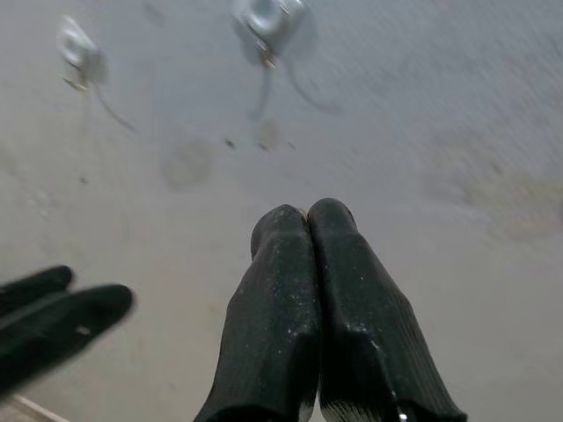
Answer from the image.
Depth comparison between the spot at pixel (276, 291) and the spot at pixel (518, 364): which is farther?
the spot at pixel (518, 364)
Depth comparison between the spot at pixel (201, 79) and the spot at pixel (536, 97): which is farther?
the spot at pixel (201, 79)
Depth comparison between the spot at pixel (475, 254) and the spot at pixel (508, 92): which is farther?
the spot at pixel (475, 254)
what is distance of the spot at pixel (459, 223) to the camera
roughly 26.1 cm
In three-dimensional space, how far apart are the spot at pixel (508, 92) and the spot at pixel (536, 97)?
roughly 1.4 cm
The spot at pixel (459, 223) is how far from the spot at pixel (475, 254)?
roughly 2.7 cm
